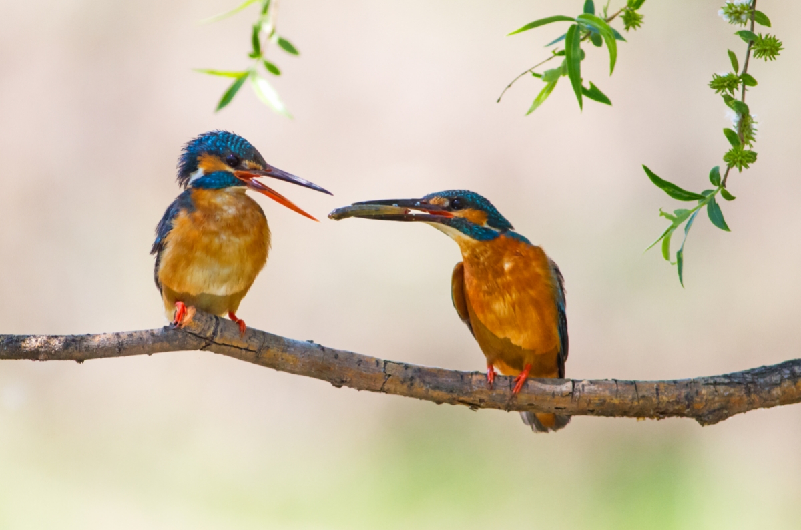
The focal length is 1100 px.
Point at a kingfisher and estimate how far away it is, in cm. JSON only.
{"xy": [494, 288], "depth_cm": 51.9}
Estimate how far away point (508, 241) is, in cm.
52.4
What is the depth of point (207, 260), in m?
0.47
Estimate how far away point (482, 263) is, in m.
0.52
